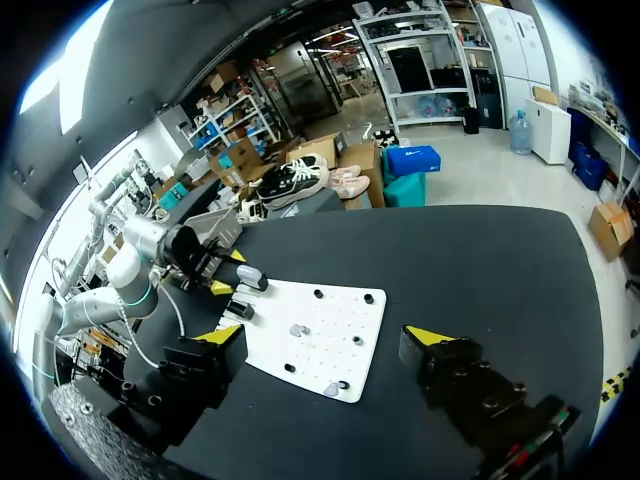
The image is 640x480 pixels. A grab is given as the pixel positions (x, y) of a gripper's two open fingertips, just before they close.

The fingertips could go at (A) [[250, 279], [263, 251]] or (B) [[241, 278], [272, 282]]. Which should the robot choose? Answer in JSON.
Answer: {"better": "B", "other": "finger_hits_object"}

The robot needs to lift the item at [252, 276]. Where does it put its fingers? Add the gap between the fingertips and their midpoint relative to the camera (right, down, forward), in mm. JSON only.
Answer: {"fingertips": [[250, 292], [261, 268]], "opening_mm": 52, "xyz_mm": [-124, 54, 368]}

